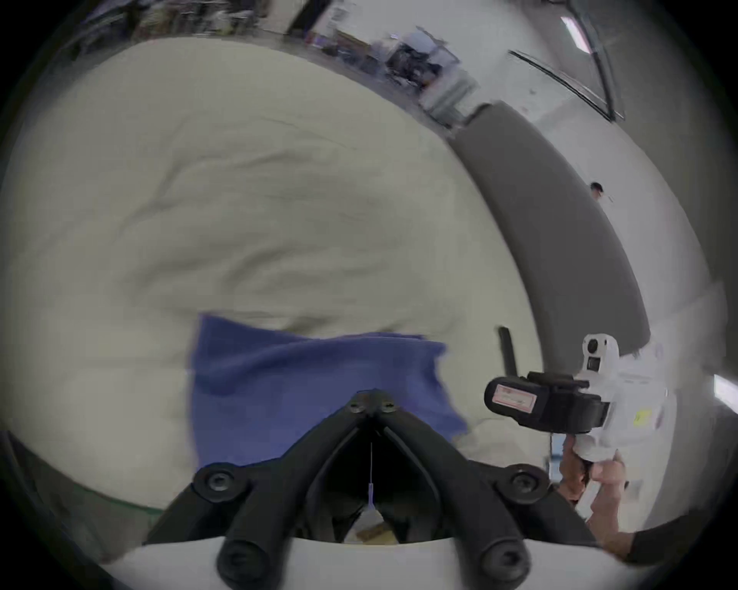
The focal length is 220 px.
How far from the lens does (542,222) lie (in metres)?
0.72

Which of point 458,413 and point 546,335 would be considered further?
point 546,335

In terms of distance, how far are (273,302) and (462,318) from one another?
13.73 inches

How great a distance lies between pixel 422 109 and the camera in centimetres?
468.4

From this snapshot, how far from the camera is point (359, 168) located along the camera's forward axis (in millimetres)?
395

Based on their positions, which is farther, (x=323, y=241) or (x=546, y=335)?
(x=546, y=335)

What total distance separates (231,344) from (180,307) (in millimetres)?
62

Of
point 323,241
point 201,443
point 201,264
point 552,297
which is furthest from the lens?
point 552,297

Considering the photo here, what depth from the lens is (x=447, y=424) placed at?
0.28m

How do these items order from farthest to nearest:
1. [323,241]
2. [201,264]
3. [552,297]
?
[552,297], [323,241], [201,264]

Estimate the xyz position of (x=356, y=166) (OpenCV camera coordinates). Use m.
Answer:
(-0.027, -0.262, 0.393)

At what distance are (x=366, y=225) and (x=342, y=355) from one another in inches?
8.25

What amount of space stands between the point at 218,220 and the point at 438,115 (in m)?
7.00

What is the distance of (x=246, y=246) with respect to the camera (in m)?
0.21

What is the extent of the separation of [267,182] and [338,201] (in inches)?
4.49

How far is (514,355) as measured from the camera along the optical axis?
504mm

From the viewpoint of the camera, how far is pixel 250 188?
9.36 inches

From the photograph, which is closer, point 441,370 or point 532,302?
point 441,370

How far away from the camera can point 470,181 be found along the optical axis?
3.186 ft

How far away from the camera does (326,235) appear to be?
0.28 metres

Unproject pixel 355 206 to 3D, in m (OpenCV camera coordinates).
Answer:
(-0.022, -0.147, 0.341)

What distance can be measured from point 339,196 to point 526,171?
1012 mm

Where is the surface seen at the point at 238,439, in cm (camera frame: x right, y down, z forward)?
(-11.1, 12.2, 13.8)
